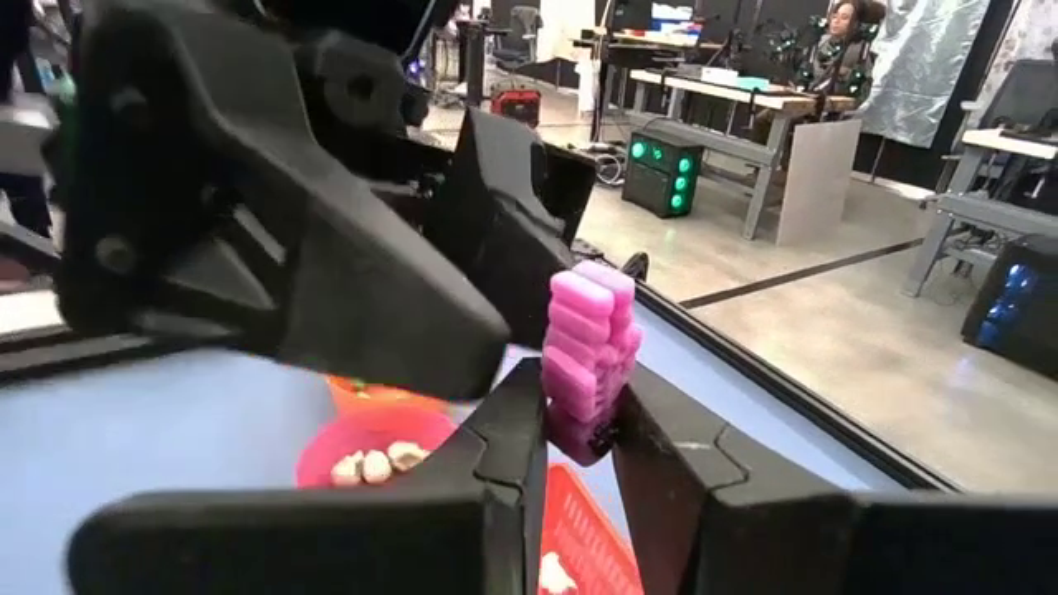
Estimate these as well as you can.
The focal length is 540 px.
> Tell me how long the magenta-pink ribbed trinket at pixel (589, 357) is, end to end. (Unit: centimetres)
3.4 centimetres.
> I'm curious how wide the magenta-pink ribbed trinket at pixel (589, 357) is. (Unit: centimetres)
1.6 centimetres.
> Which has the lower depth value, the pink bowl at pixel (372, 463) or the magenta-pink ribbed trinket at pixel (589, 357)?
The magenta-pink ribbed trinket.
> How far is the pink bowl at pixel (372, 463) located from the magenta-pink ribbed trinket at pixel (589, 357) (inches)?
14.0 inches.
